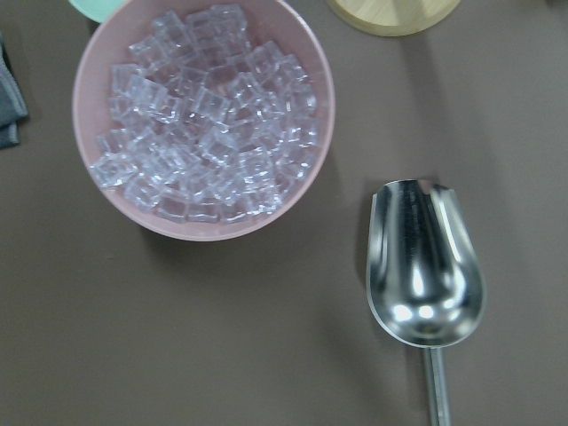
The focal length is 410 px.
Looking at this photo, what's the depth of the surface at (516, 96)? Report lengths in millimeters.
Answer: ~376 millimeters
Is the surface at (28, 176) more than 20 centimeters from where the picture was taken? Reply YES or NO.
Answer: YES
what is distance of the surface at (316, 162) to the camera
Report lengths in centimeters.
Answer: ~31.6 centimeters
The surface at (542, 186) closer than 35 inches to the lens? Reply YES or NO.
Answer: YES
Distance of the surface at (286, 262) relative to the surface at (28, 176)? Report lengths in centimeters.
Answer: ~27.5 centimeters
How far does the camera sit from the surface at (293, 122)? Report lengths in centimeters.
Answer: ~34.6 centimeters
